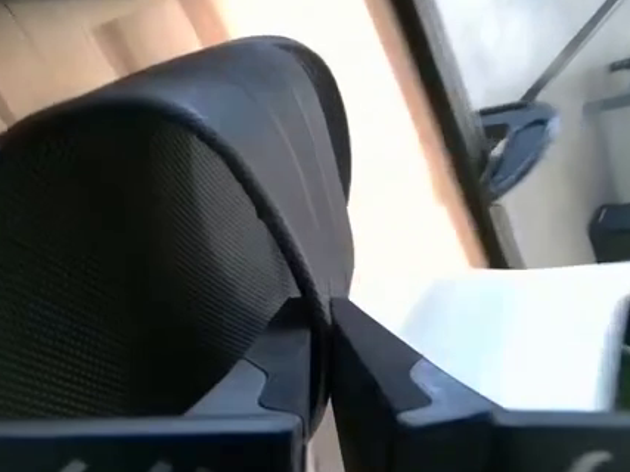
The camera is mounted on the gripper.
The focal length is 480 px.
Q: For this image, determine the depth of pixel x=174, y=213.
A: 141 mm
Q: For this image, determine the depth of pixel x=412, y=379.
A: 69 mm
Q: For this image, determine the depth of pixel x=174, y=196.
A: 141 mm
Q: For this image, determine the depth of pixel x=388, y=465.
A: 62 mm
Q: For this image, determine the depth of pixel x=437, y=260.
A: 338 mm
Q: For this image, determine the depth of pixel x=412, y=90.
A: 320 mm
